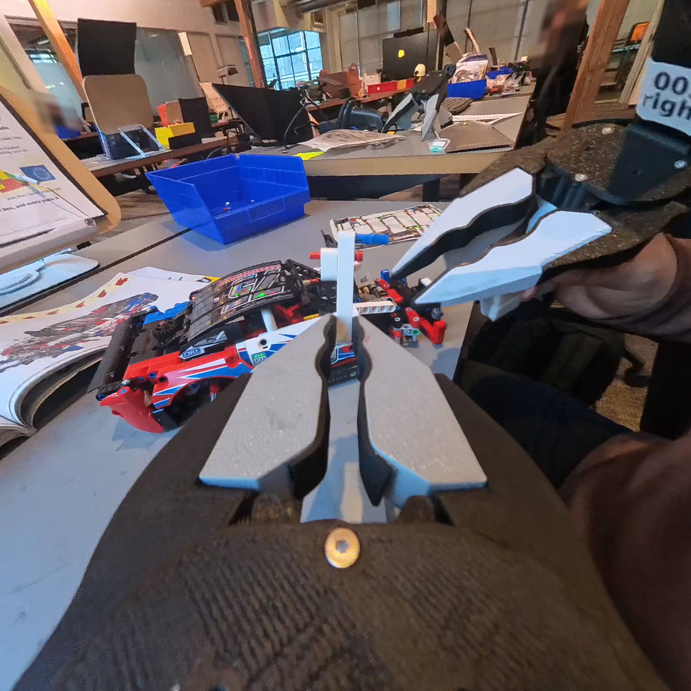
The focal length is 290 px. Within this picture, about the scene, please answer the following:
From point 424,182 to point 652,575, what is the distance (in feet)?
2.13

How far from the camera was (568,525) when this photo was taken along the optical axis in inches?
2.23

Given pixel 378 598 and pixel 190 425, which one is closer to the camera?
pixel 378 598

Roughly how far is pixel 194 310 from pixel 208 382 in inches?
2.39

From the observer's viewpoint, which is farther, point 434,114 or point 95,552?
point 434,114

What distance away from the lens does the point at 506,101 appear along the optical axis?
112.5 centimetres

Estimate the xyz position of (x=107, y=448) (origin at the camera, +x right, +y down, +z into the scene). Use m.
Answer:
(-0.178, 0.077, 0.217)

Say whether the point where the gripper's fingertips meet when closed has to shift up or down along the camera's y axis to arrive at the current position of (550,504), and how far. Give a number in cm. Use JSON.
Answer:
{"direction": "down", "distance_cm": 4.8}

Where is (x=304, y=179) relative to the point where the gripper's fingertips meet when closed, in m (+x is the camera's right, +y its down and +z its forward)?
(-0.080, -0.309, 0.414)

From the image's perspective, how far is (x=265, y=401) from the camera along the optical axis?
8.4 cm

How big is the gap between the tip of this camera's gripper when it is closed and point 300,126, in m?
1.07

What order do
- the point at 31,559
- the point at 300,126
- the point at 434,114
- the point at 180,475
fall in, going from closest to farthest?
the point at 180,475
the point at 31,559
the point at 434,114
the point at 300,126

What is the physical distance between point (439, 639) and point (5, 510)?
283 millimetres

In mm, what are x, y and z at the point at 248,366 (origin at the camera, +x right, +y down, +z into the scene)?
(-71, 16, 212)

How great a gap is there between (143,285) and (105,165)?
165.2 centimetres

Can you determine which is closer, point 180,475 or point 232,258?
point 180,475

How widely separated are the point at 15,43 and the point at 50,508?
27.219ft

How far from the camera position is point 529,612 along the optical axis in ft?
0.14

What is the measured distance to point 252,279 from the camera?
0.24 m

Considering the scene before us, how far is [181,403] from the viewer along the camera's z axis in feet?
0.75

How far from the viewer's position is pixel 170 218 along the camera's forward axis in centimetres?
70.3

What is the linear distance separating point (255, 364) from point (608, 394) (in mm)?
1227

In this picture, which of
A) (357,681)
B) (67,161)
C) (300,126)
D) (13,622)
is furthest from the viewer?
(300,126)

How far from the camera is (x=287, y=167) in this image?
589 mm

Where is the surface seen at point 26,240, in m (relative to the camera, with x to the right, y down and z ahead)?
(-0.437, -0.144, 0.397)

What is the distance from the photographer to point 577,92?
2.58 metres

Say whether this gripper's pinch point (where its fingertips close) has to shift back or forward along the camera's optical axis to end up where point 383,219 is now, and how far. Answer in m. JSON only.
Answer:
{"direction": "forward", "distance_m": 0.379}
